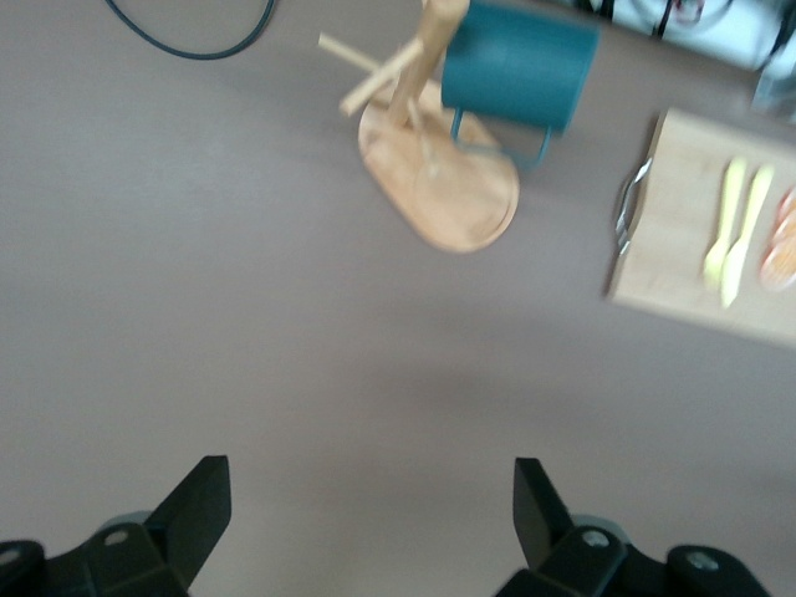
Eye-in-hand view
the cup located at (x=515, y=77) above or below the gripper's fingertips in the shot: above
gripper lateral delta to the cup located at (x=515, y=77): right by 9 cm
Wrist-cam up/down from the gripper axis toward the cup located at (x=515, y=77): up
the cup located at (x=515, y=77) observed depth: 33 cm
